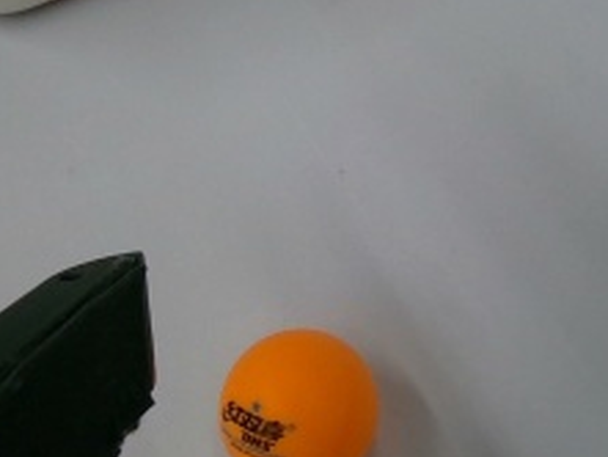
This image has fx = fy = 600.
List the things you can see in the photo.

An orange ball with dark printing, a dark gripper finger, and part of a pale object at the top left corner

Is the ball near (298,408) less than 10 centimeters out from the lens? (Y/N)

N

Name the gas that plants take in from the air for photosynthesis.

Carbon dioxide

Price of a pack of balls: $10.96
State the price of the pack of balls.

The pack of balls costs $10.96.

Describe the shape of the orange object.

The orange object is round, like a sphere.

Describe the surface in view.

A plain, smooth, whitish-grey surface

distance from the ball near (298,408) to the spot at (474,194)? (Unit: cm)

10.0 centimeters

